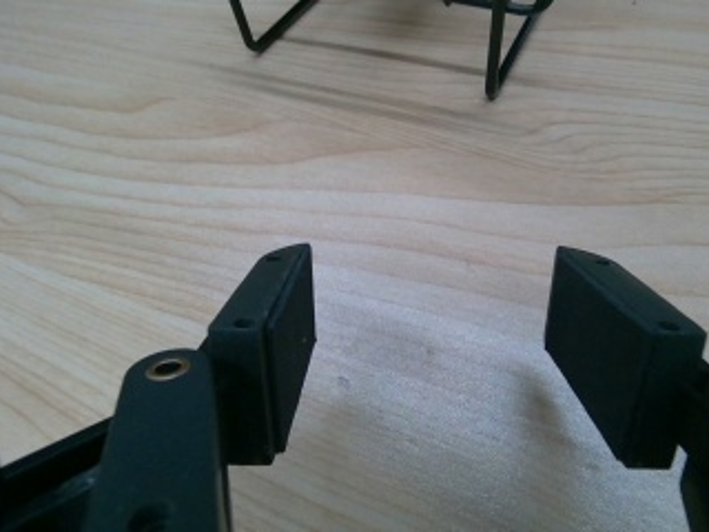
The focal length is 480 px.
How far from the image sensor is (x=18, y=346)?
5.56 inches

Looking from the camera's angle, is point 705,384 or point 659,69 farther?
point 659,69

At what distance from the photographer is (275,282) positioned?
83 mm

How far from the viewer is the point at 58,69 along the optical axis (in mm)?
231

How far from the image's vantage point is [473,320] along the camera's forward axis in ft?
0.41

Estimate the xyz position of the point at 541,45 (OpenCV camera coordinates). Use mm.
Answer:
(77, -91, 192)

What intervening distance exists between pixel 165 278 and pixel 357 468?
81 millimetres

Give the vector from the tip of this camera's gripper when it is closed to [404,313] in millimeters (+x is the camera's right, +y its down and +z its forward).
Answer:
(-4, 6, 18)

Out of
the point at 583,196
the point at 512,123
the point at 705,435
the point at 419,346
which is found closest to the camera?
the point at 705,435

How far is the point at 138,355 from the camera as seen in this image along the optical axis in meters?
0.13

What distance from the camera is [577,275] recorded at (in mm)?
85

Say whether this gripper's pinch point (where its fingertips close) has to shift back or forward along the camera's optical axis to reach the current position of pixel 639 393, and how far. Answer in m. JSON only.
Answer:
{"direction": "back", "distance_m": 0.043}

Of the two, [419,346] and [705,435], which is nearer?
[705,435]

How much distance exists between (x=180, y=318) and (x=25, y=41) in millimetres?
205

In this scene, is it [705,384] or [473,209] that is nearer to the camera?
[705,384]

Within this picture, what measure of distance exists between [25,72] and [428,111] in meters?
0.19

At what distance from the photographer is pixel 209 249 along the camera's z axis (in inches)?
5.99

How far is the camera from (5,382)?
135mm

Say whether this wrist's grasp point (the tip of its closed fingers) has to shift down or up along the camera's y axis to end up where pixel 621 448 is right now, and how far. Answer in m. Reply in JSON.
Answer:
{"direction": "down", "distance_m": 0.022}

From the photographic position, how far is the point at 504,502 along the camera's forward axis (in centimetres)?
9.9

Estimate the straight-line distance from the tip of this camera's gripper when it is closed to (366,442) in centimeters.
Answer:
3.7

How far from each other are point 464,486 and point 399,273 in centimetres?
5.8

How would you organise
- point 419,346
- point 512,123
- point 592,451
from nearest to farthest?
point 592,451
point 419,346
point 512,123

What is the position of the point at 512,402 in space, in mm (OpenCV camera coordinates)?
(37, 32, 111)

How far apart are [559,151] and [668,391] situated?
0.11m

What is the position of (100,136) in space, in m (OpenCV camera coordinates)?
(-0.098, -0.051, 0.195)

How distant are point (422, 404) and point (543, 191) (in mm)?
78
